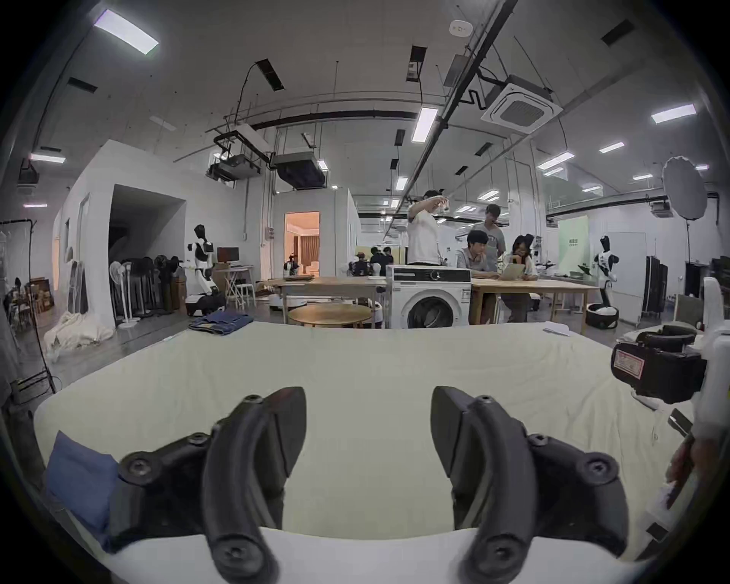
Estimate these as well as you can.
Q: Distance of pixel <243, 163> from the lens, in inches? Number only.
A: 164.9
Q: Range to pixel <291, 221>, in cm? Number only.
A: 641.0
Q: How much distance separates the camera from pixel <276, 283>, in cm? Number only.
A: 151.3
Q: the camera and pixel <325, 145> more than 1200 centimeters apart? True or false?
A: false
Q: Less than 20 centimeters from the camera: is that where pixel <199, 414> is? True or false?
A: false
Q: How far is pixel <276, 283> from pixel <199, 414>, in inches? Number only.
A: 50.2
